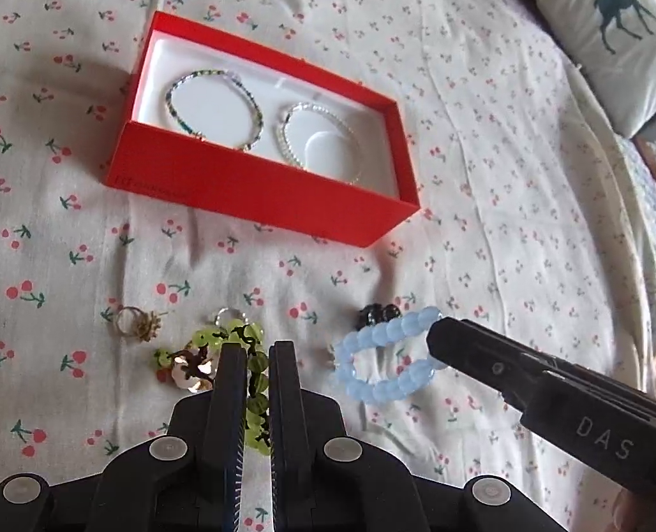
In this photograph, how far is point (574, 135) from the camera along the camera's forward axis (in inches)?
22.83

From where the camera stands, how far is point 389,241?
33.0 cm

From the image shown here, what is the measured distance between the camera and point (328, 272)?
0.294m

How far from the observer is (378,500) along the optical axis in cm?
7.0

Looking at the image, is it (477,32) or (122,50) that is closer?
(122,50)

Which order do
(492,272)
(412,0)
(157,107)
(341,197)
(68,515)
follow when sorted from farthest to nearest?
(412,0)
(492,272)
(341,197)
(157,107)
(68,515)

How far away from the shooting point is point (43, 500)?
0.059 meters

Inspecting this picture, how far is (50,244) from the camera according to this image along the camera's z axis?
0.200 metres

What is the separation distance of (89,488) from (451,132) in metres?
0.431

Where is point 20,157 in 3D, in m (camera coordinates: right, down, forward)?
(-0.159, -0.055, 0.201)

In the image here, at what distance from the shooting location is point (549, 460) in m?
0.326

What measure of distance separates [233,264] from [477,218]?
0.789ft

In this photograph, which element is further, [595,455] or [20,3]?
[20,3]

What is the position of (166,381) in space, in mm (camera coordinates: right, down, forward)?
(-76, 57, 212)

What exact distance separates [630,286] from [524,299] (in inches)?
7.56

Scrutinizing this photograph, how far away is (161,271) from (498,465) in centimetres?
25.7

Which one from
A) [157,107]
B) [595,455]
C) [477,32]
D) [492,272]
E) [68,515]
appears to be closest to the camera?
[68,515]

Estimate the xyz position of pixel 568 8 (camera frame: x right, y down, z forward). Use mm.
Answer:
(476, -467, 706)

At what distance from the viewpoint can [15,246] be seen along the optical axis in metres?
0.188

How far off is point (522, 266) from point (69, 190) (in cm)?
37.7

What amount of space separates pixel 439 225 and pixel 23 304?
0.985ft

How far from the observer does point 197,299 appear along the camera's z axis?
24.1 cm

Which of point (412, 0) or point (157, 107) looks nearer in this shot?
point (157, 107)
